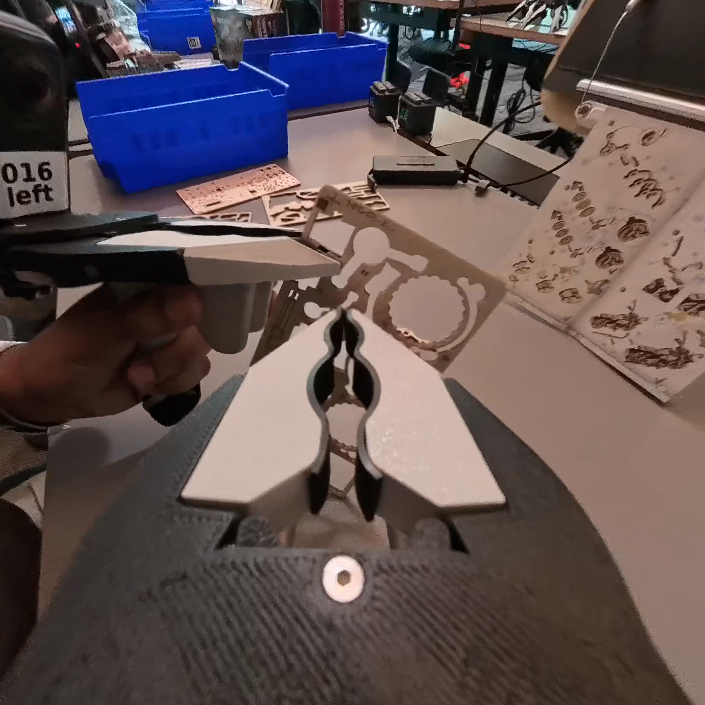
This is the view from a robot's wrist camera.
Estimate how far from the lens the spot at pixel (228, 262) is. In m, please.
=> 0.140 metres.
Camera-to-spot at pixel (421, 123) range? In m, please.
=> 0.637 metres.
Please compute the straight-line distance between the spot at pixel (535, 625) and the spot at pixel (120, 435). In m, please.
=> 0.289 metres.
Does the camera see the spot at pixel (170, 400) from a shorter distance than the spot at pixel (535, 625)?
=> No.
